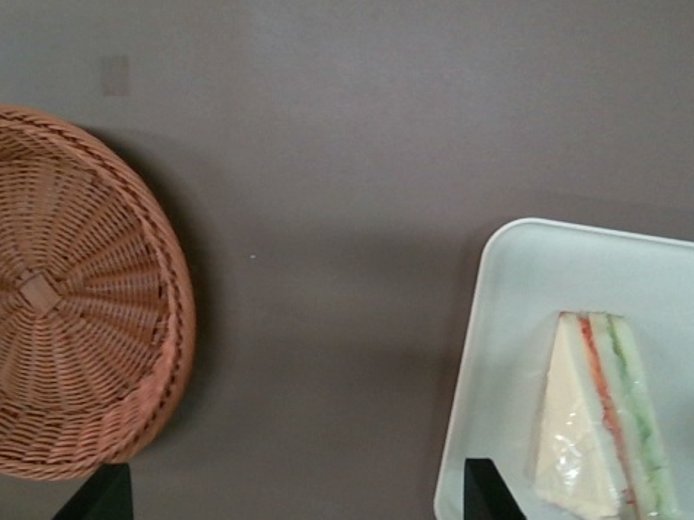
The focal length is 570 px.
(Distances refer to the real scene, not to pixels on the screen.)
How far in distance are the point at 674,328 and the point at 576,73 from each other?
0.193 m

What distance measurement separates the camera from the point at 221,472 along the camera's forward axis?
485 mm

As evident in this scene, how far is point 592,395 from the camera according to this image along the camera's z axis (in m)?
0.370

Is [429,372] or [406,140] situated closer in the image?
[406,140]

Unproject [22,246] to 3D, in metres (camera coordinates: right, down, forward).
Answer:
(-0.270, -0.011, 0.461)

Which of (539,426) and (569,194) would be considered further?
(539,426)

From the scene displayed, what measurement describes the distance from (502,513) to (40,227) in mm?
448

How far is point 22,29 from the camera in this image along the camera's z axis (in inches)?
17.28

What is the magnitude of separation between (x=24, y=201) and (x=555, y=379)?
0.437 meters

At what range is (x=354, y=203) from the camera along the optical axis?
0.425 m

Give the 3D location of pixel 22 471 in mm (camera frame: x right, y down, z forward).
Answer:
(-262, 170, 447)

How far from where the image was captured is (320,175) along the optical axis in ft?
1.395

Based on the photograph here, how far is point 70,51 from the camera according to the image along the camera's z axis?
1.431ft

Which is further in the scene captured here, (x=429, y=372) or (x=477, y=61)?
(x=429, y=372)

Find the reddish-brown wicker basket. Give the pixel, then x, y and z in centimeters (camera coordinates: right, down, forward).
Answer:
(19,290), at (-27.7, 2.6, 46.9)

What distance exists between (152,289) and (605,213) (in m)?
0.346

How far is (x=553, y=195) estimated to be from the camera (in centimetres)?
40.3

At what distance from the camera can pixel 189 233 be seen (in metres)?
0.448

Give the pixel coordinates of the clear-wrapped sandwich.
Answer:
[600,427]
